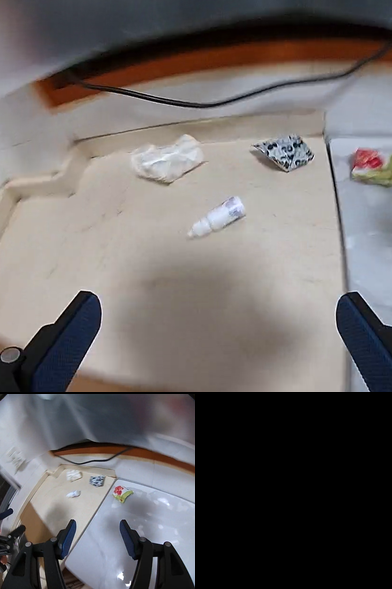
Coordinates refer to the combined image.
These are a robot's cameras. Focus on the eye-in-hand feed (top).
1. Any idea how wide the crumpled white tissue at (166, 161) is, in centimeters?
It measures about 4.9 cm.
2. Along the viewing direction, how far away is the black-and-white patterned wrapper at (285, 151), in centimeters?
The depth is 35.0 cm.
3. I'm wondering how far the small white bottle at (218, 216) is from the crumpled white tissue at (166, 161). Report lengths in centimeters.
Around 11.1 cm, point to point.
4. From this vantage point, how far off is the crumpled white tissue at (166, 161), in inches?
It's 15.0 in away.
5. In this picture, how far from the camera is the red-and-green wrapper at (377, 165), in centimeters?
The red-and-green wrapper at (377, 165) sits about 31.0 cm away.
